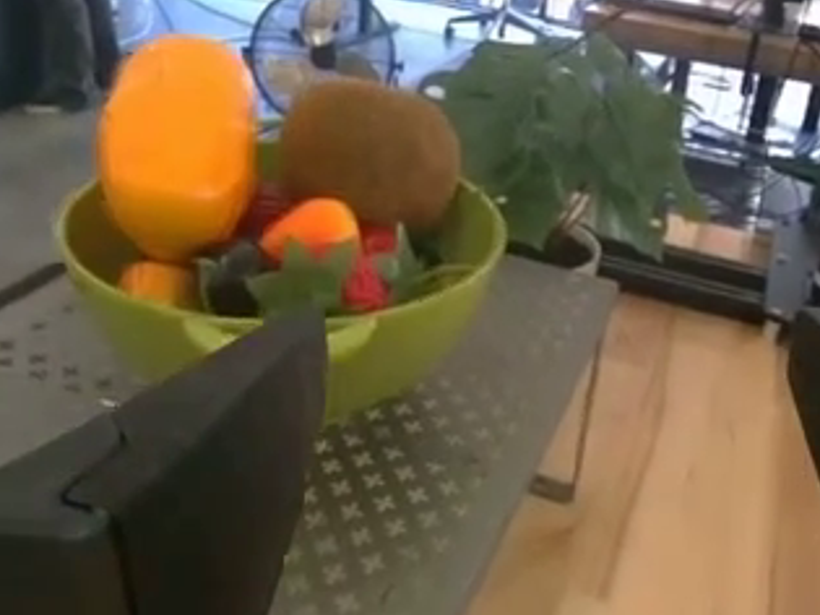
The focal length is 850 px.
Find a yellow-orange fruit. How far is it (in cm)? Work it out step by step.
Location: (180, 147)
Opposite edges: (97, 148), (256, 148)
Apparent span = 256 - 97 = 159 px
Physical span ≈ 5.0 cm
Depth = focal length * physical span / apparent span = 850 * 5.0 / 159 = 26.7 cm
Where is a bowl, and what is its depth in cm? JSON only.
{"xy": [285, 285], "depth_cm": 24.3}
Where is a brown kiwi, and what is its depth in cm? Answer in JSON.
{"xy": [368, 149], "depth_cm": 30.7}
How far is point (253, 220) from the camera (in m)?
0.29
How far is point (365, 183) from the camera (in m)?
0.30
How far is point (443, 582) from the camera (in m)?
0.25
